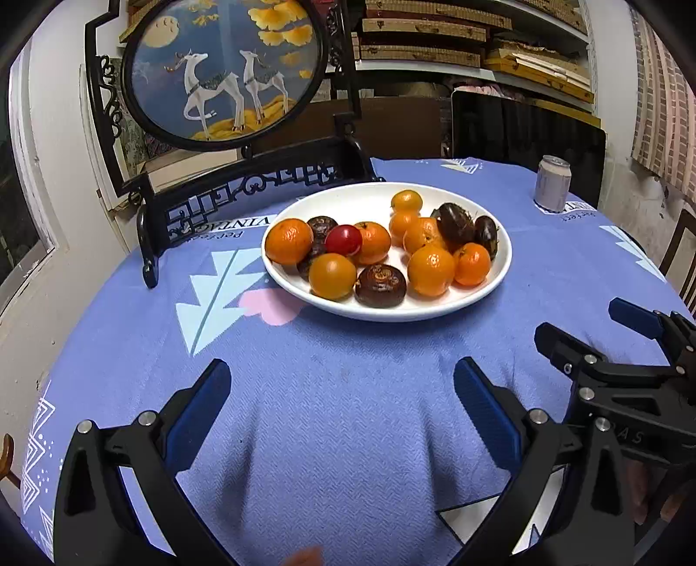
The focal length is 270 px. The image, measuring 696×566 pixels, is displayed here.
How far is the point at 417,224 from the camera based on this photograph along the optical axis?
0.766ft

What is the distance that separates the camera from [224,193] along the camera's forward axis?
0.358 meters

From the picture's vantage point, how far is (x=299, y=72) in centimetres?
30.3

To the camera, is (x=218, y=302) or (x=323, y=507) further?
(x=218, y=302)

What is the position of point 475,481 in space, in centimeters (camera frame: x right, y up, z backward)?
(7.5, -11.4, -10.9)

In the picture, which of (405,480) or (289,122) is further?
(289,122)

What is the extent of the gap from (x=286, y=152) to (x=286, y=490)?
0.412 m

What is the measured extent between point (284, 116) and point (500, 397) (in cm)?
40.9

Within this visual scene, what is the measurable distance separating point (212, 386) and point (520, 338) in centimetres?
21.8

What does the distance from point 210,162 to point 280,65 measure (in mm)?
898

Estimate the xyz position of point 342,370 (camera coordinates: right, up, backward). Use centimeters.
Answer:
(-0.1, -6.1, -18.2)

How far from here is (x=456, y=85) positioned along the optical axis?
90.1cm

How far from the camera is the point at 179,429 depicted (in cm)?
6.3

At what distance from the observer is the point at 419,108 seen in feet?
2.978

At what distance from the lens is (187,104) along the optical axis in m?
0.254

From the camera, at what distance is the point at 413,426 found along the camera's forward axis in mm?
145

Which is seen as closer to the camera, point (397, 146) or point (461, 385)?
point (461, 385)
